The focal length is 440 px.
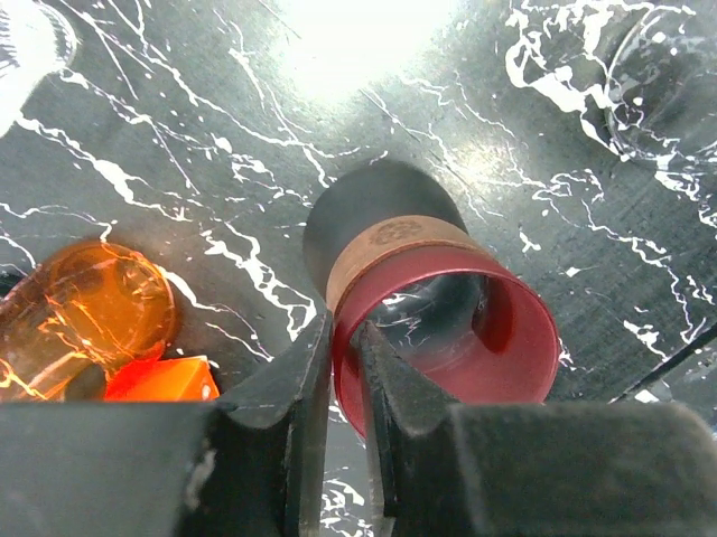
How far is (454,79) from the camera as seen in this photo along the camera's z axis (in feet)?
0.75

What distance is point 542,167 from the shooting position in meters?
0.24

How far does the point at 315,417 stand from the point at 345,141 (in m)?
0.18

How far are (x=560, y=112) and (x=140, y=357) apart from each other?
27.6 cm

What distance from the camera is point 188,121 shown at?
0.787ft

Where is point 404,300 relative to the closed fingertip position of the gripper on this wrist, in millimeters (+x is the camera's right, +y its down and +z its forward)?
(32, -3, 96)

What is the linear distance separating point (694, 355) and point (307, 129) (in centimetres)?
29.0

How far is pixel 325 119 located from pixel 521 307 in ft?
0.47

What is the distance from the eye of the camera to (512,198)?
25.0 centimetres

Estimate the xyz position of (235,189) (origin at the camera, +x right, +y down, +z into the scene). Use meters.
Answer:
(-0.066, -0.047, 0.254)

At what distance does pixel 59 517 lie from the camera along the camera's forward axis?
0.03 m

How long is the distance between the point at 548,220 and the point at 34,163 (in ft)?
0.98

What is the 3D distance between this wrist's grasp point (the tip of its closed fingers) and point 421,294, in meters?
0.10

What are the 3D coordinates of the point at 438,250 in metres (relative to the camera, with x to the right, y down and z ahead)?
(0.029, -0.007, 0.144)

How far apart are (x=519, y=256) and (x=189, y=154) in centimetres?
20.1

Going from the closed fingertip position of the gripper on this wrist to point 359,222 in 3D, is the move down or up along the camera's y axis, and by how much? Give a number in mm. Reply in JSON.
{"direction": "up", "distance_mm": 46}

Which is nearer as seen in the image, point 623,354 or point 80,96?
point 80,96

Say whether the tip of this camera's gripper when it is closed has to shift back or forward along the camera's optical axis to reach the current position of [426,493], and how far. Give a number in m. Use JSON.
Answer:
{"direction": "back", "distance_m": 0.105}

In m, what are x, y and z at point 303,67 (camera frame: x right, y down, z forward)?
(-0.025, -0.106, 0.228)

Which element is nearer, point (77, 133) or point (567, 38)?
point (567, 38)

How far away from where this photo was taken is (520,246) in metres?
0.26

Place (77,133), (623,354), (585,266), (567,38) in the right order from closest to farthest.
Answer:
(567,38) < (77,133) < (585,266) < (623,354)

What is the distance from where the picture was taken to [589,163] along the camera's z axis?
0.792ft

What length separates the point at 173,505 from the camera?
0.03m

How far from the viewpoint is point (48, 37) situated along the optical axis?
8.89 inches

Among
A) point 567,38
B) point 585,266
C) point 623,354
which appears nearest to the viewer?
point 567,38

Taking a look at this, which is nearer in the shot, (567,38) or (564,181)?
(567,38)
